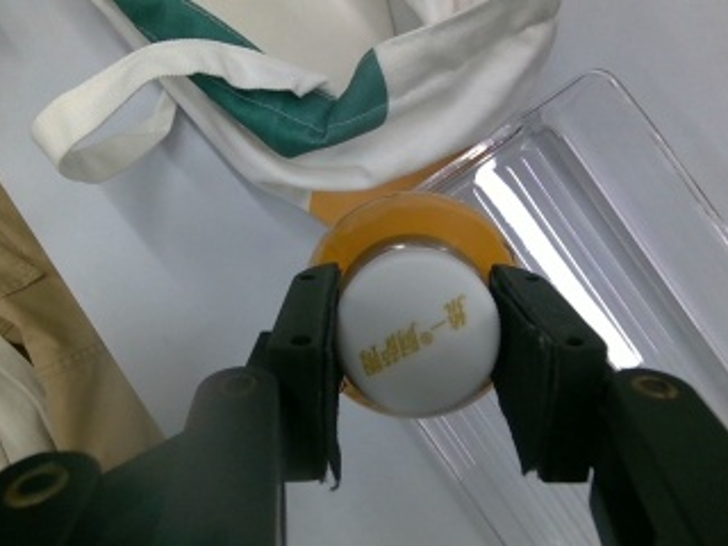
For my depth test, please say which of the point at 351,226 and the point at 224,183 is the farther object. Reply in plain English.
=> The point at 224,183 is the more distant one.
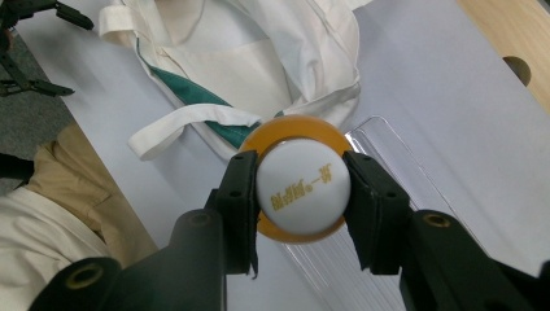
For my depth test, please say which of the point at 142,139 and the point at 448,86 is the farther object. Reply in plain English.
=> The point at 448,86 is the more distant one.
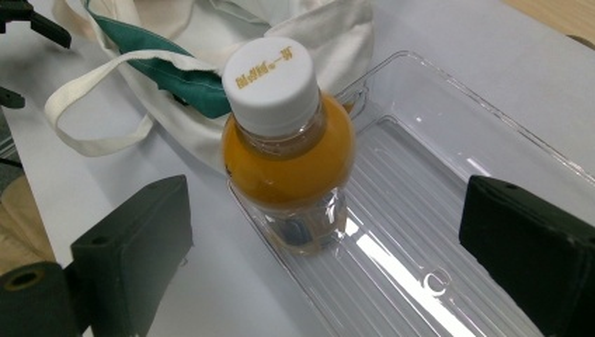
For my depth test, please say which of the point at 407,312 and the point at 24,245 is the farther object. Reply in plain English.
=> The point at 24,245 is the more distant one.
